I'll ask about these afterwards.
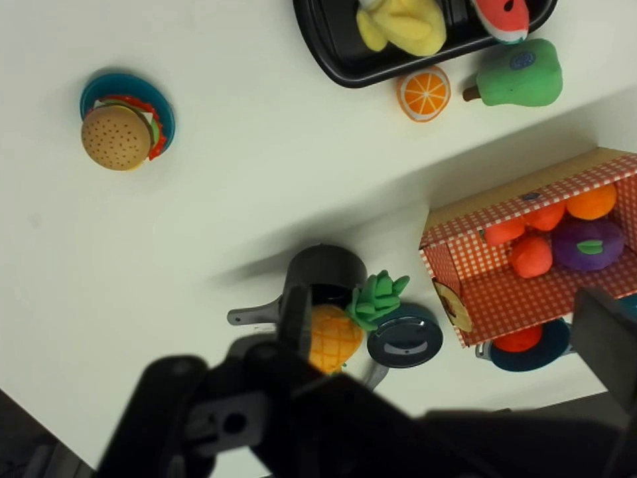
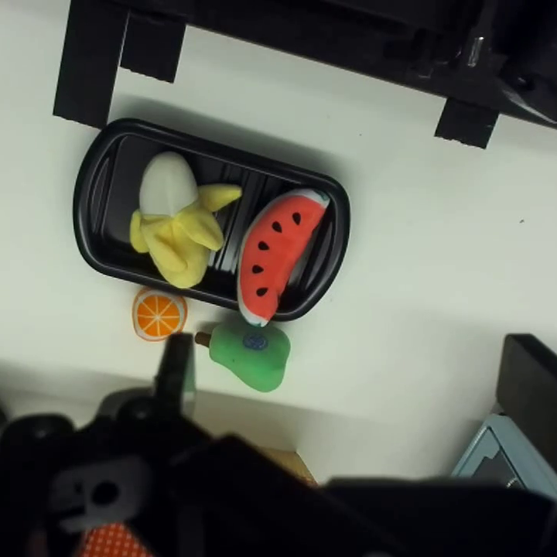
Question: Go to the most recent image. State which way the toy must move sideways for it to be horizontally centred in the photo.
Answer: Right

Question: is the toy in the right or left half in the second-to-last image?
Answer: Right

